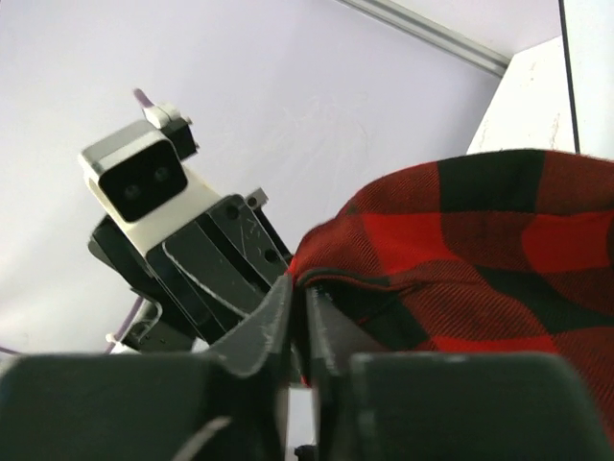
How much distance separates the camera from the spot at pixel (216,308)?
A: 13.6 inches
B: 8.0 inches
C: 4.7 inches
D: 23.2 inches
B: 8.0 inches
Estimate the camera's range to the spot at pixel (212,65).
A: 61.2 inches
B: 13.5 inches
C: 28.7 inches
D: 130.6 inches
C: 28.7 inches
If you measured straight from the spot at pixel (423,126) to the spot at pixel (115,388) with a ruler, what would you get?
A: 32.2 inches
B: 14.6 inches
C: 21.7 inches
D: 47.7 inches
A: 32.2 inches
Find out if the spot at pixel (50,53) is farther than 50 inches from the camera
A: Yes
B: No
B: No
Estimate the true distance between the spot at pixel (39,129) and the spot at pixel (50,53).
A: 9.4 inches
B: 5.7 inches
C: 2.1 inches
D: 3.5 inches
B: 5.7 inches
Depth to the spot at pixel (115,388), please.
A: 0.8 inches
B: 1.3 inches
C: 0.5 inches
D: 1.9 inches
B: 1.3 inches
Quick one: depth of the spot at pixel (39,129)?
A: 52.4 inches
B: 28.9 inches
B: 28.9 inches
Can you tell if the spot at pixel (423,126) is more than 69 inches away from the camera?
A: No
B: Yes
A: No
